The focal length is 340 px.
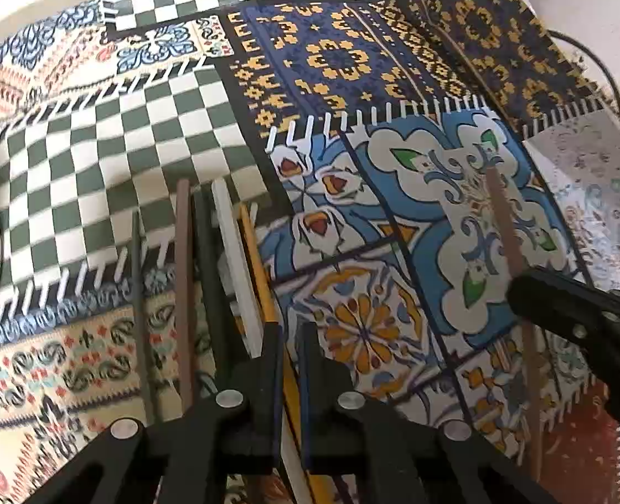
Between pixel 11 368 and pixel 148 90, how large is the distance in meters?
0.156

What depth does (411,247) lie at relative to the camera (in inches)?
5.94

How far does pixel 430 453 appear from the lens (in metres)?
0.064

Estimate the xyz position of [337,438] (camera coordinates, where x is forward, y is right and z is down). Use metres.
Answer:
(0.071, 0.007, 0.043)

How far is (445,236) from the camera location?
0.156 meters

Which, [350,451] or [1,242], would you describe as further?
[1,242]

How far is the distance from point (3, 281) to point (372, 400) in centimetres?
16.3

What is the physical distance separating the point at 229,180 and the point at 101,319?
0.268 feet

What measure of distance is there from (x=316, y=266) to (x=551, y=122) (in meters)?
0.199

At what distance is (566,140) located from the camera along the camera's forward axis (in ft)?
0.589

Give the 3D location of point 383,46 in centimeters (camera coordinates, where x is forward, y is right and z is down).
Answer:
(20.0, 5.2, -14.1)

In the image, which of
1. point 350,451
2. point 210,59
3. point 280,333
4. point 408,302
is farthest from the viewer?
point 210,59

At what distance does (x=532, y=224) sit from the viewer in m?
0.175

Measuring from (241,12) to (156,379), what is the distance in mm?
225

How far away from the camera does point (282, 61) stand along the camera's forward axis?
0.175 m

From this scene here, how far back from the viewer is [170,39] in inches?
6.66

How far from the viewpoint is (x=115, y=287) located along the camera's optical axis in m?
0.122

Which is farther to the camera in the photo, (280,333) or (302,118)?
(302,118)

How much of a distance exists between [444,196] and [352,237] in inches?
2.26

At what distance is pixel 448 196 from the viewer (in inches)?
6.47

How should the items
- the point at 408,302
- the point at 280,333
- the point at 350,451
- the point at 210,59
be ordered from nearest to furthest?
the point at 350,451, the point at 280,333, the point at 408,302, the point at 210,59

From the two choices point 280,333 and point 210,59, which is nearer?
point 280,333

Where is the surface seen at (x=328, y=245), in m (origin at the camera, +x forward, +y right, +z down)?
(0.143, 0.008, -0.003)
